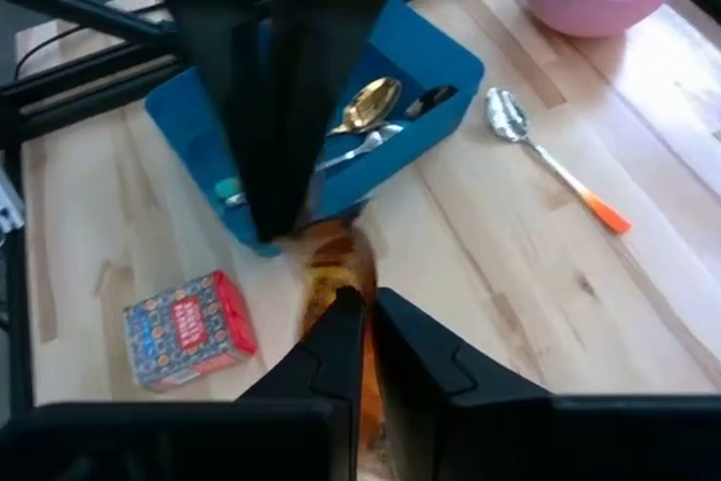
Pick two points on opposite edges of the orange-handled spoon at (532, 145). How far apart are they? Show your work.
Real size ≈ 15.7 cm
Endpoints: (487, 95), (608, 227)
Size in the image = √((608 − 487)² + (227 − 95)²) = 179 px
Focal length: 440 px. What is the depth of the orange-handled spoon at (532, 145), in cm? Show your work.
Distance from the camera = focal length × real size / size in the image = 440 × 15.7 / 179 = 38.6 cm
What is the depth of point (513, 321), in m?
0.338
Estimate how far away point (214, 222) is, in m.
0.406
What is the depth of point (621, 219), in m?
0.359
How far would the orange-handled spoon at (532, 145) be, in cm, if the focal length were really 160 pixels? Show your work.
Distance from the camera = focal length × real size / size in the image = 160 × 15.7 / 179 = 14.0 cm
